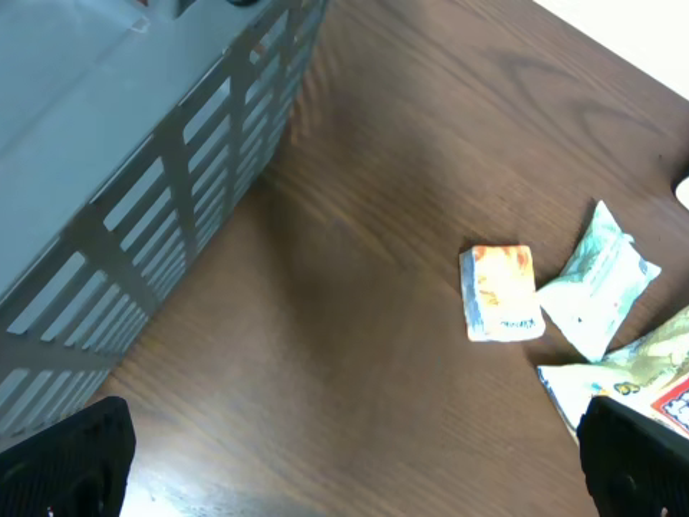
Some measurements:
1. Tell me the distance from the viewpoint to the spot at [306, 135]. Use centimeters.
Maybe 39.6 cm.
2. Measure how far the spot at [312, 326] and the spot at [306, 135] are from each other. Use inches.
6.4 in
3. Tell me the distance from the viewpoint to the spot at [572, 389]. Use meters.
That's 0.365 m.
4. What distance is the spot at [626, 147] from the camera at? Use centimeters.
About 46.6 cm from the camera.
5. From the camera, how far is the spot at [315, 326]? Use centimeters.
Roughly 35.2 cm from the viewpoint.
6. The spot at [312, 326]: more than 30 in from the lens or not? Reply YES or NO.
NO
